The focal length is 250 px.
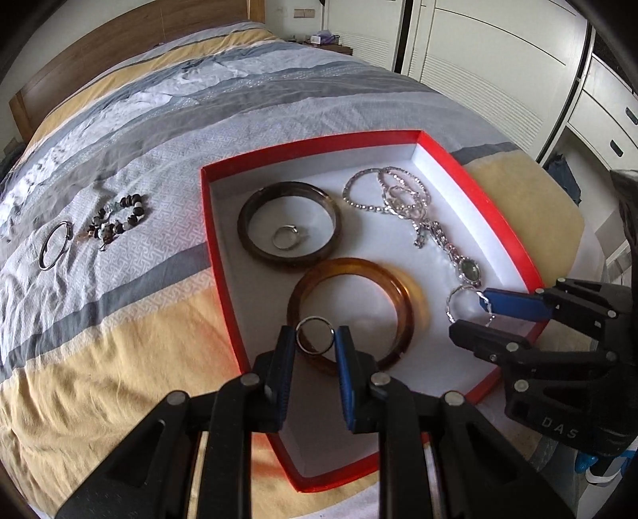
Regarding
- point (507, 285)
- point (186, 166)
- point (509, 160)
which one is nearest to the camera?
point (507, 285)

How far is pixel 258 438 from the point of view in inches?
4.18

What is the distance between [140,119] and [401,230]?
49.4cm

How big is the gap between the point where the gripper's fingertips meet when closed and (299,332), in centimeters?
1.1

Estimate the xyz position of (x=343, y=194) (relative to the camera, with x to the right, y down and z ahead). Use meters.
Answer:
(0.022, -0.061, 0.194)

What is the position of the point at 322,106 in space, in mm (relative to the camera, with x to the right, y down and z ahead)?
(9, -214, 273)

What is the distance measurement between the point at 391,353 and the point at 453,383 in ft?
0.162

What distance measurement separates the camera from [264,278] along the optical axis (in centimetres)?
15.4

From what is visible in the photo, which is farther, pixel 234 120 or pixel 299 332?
pixel 234 120

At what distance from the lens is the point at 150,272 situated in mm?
152

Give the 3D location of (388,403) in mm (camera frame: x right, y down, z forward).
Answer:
(23, 42, 67)

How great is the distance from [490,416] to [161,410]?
172 mm

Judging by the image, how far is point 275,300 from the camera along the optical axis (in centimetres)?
14.7

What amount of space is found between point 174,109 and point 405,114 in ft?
1.251

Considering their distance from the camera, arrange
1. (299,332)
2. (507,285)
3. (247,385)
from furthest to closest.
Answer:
1. (507,285)
2. (299,332)
3. (247,385)

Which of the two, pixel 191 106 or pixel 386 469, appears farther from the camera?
pixel 191 106

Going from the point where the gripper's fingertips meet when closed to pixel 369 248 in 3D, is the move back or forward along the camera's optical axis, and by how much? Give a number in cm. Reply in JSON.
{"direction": "forward", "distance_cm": 4.0}

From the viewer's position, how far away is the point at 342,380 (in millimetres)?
87

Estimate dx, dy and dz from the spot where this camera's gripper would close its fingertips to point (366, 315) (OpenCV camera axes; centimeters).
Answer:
(3.1, -0.7, 1.5)

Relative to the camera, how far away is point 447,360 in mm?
133

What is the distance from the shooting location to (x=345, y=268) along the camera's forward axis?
0.516 ft

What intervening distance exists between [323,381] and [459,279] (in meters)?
0.122

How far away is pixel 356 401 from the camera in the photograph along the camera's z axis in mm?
72

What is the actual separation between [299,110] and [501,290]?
0.294 metres

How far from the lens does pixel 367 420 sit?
0.067m

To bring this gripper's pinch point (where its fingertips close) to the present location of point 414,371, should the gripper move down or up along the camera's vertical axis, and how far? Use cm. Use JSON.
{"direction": "down", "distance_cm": 2.6}

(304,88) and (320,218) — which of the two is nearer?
(320,218)
